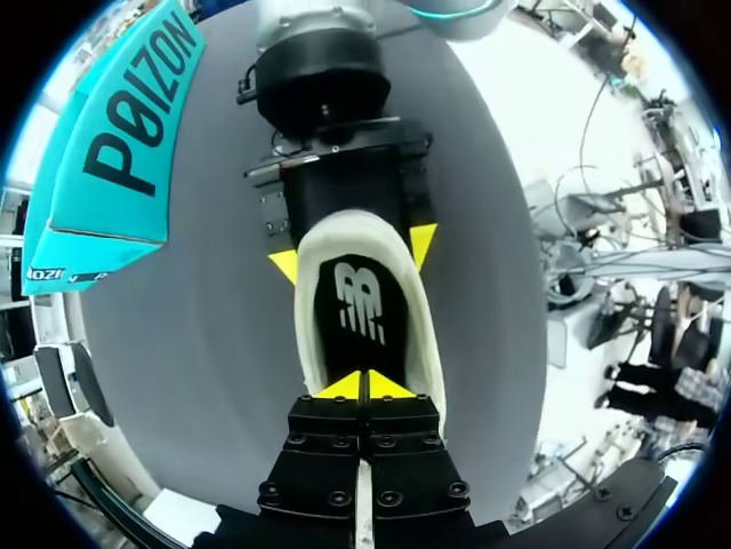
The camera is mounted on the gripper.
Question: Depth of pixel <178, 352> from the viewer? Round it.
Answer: Estimated at 20 centimeters.

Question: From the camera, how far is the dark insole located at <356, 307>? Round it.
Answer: 16 centimeters or so.

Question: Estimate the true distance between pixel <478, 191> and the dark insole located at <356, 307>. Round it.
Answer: Approximately 17 centimeters.

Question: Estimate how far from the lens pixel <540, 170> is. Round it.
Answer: It's about 99 centimeters away.

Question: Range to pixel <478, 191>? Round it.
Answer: Roughly 21 centimeters.

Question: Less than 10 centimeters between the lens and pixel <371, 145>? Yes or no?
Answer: No.

